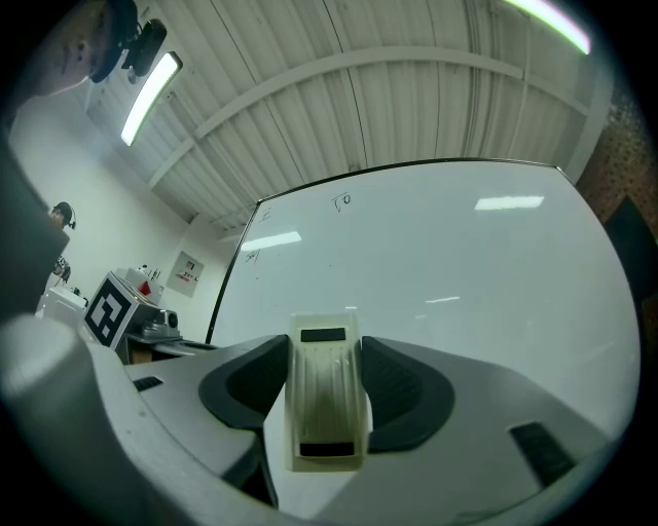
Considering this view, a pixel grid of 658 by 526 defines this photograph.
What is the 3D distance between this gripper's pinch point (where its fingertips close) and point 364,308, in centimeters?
13.9

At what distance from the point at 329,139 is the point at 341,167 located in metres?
0.328

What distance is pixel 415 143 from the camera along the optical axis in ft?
3.814

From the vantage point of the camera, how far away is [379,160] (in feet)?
4.531

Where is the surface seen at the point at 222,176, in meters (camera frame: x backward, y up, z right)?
(-1.544, 1.053, -1.313)

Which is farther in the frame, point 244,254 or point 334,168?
point 334,168

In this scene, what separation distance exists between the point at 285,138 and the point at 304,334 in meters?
1.722

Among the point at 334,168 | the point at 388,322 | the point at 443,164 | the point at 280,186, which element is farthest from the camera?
the point at 280,186

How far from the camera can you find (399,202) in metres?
0.312

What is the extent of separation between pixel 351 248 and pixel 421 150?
5.447ft

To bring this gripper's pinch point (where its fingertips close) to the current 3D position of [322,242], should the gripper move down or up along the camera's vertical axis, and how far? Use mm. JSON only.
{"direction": "up", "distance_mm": 93}

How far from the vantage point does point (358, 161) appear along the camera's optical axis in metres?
1.420

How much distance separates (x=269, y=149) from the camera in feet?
4.341

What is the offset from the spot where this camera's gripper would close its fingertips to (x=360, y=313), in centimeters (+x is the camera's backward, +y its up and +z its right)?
(-12.2, -2.7, 5.4)

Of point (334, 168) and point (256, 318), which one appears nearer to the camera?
point (256, 318)

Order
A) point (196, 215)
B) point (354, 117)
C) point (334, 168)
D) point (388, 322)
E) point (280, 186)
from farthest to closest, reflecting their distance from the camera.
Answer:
point (196, 215) → point (280, 186) → point (334, 168) → point (354, 117) → point (388, 322)

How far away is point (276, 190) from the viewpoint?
1.772m

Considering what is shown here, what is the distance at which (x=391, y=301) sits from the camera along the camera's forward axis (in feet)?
0.729

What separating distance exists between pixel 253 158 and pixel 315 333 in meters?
1.926

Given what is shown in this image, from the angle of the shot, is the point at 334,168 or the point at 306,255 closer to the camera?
the point at 306,255

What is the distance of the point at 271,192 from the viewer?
179.8 centimetres

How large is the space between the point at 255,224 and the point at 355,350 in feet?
1.552

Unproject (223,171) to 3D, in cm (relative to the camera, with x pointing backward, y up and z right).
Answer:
(-148.9, 108.6, -126.5)

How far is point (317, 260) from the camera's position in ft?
1.005

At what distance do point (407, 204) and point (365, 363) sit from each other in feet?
1.047

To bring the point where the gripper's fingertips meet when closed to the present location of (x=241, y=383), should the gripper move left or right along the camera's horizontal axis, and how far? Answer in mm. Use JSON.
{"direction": "left", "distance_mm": 30}

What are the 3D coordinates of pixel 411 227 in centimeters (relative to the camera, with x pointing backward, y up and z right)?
(-27.3, 6.5, 15.7)
